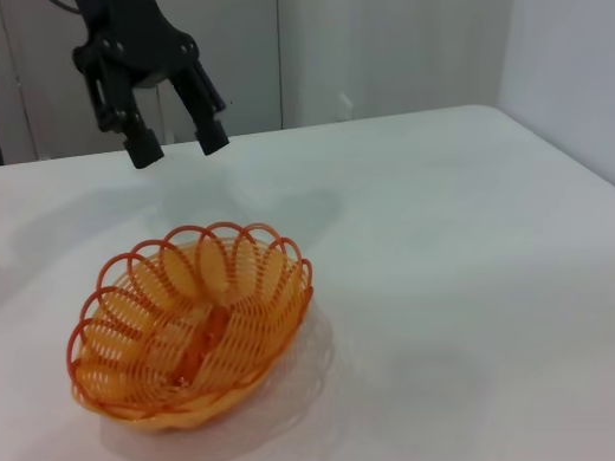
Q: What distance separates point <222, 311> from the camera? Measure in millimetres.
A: Approximately 486 millimetres.
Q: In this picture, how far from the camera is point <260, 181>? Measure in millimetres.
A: Approximately 697 millimetres.
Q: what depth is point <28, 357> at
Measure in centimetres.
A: Approximately 48 centimetres.
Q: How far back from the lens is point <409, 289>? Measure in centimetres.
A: Approximately 55 centimetres.
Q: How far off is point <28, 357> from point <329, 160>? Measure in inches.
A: Approximately 14 inches.
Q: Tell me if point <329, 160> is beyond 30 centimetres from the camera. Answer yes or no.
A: Yes.
